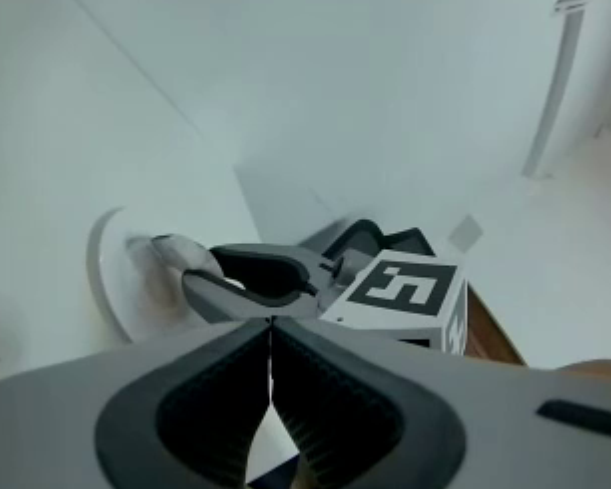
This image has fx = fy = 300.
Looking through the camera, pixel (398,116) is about 84.0 centimetres away.
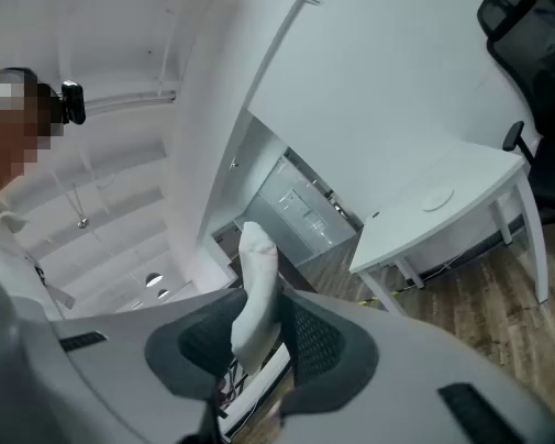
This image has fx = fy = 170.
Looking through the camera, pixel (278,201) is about 446.6 centimetres away.
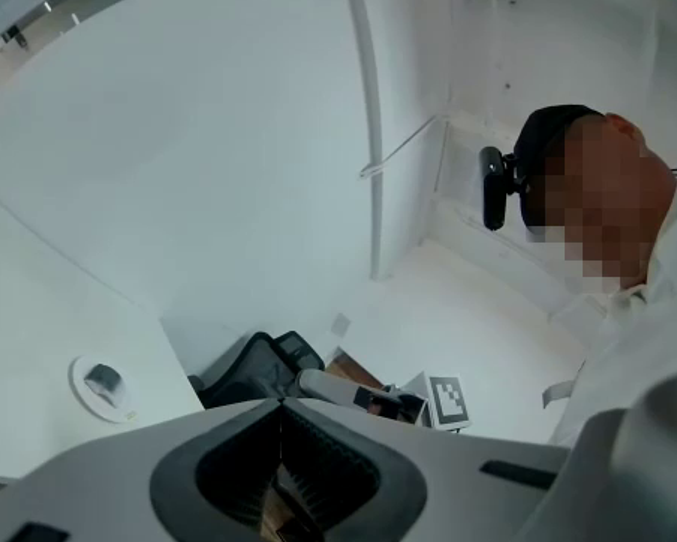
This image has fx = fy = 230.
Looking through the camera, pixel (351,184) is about 127.7 centimetres away.
